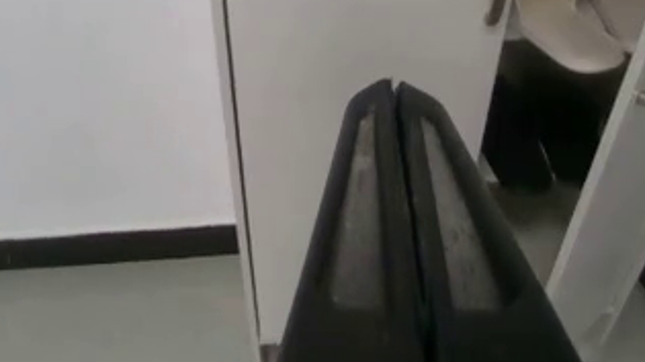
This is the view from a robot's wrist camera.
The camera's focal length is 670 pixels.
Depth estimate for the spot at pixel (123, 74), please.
~87.9 cm
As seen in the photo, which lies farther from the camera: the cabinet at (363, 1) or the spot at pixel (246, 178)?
the spot at pixel (246, 178)
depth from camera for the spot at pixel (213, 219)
~108.8 cm
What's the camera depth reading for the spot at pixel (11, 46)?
~83.4 cm
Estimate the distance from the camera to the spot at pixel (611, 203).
~62.1 cm
